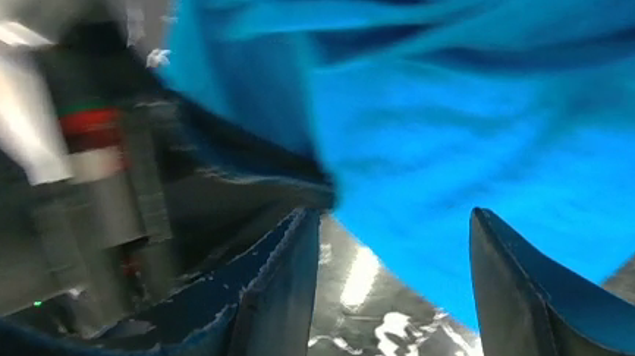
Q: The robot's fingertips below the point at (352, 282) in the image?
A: No
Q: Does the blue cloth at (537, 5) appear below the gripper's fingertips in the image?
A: No
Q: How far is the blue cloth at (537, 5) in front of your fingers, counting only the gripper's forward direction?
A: 4.4 centimeters
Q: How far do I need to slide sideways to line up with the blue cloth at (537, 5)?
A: Right: 3.8 centimeters
